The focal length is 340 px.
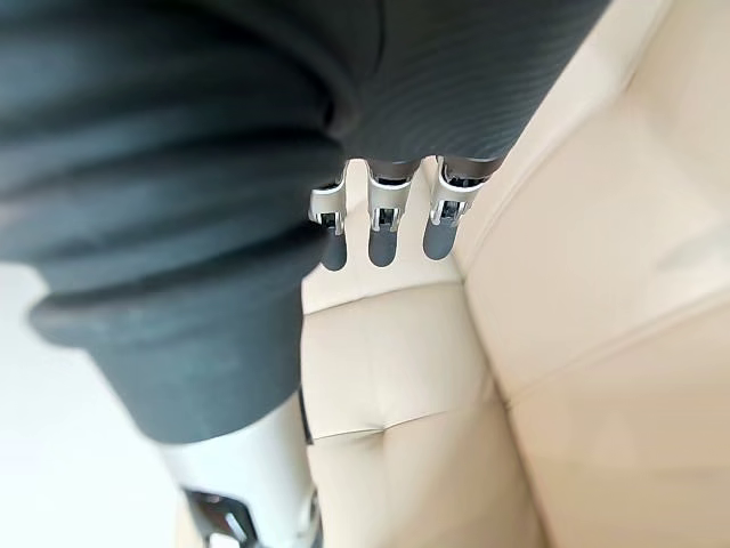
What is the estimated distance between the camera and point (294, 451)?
7.1 cm

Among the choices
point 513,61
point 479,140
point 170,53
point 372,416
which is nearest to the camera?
point 170,53

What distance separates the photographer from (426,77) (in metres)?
0.058

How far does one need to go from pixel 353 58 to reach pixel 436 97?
1.9 cm

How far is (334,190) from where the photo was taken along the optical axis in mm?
138

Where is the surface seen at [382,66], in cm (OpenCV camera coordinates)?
(0.4, -3.5, 5.5)

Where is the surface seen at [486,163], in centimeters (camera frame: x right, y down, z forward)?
(4.3, -4.1, 11.3)

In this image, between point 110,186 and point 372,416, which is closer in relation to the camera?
point 110,186

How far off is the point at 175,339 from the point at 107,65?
3.5 cm

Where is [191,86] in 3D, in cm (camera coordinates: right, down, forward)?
(-1.8, -2.3, 3.8)

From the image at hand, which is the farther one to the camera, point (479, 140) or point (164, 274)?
point (479, 140)

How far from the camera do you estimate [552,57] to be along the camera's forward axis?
6.1cm

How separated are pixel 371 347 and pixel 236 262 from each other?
0.510m

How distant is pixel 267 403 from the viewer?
64mm

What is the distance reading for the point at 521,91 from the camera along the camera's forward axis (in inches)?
2.59

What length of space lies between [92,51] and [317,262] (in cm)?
3.9

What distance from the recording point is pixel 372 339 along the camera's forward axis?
557mm

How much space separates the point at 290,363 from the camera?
66 mm

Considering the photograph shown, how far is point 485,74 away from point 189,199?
0.171 ft

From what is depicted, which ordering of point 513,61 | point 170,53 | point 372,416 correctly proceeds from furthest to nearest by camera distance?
1. point 372,416
2. point 513,61
3. point 170,53

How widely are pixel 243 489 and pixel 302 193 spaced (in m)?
0.056

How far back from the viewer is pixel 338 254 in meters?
0.170

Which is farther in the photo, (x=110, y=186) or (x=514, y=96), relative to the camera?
(x=514, y=96)
